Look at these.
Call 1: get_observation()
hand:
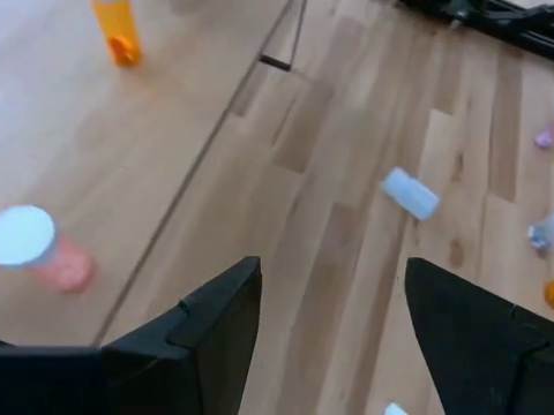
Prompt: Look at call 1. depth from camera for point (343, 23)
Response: 0.550 metres

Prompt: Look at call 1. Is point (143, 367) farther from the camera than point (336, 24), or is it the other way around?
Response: point (336, 24)

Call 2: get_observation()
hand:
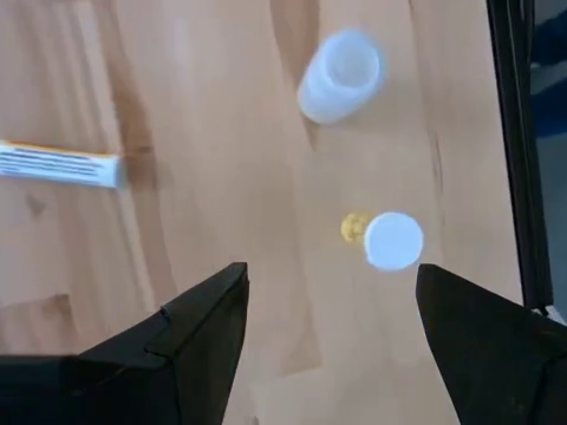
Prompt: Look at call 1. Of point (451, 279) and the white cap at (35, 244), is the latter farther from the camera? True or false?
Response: true

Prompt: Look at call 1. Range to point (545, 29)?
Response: 0.571 metres

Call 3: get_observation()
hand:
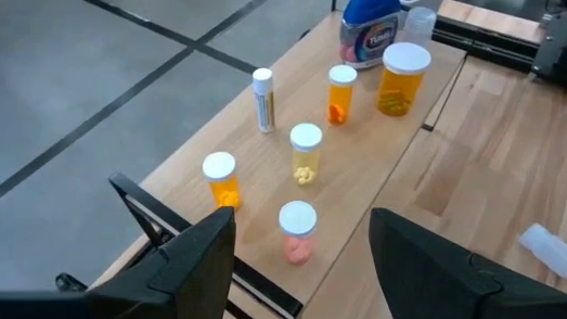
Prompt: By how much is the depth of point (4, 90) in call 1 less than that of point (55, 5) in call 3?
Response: 2.346 metres

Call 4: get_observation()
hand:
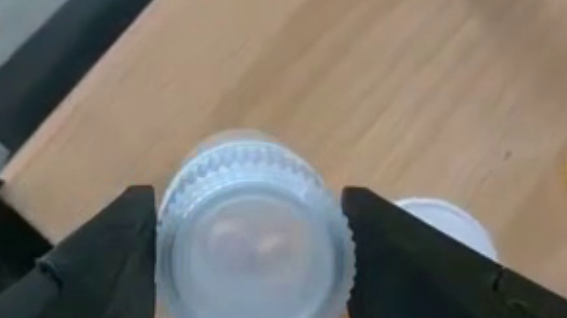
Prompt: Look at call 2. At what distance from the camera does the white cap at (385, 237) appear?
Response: 0.169 metres

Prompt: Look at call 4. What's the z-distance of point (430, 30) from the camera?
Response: 0.192 metres

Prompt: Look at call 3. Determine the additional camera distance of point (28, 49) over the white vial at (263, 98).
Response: 1.904 metres

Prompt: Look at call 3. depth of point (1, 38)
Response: 2.336 metres

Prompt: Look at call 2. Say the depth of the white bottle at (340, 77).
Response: 0.163 metres

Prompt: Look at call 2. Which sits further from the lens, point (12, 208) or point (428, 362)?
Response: point (428, 362)

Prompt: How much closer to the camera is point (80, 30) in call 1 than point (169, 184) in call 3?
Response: 0.062 metres

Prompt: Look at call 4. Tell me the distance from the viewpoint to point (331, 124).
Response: 0.184 metres

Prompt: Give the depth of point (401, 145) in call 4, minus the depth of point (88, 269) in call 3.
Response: -1.127 metres

